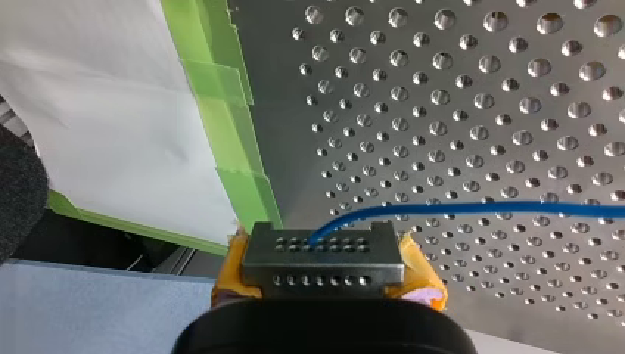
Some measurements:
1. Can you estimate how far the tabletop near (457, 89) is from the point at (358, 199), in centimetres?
11
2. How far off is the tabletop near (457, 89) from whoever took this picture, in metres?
0.21
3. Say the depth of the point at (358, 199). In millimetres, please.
306
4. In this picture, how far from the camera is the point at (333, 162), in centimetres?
29
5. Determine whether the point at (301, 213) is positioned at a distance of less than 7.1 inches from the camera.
no
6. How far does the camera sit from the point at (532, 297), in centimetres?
31
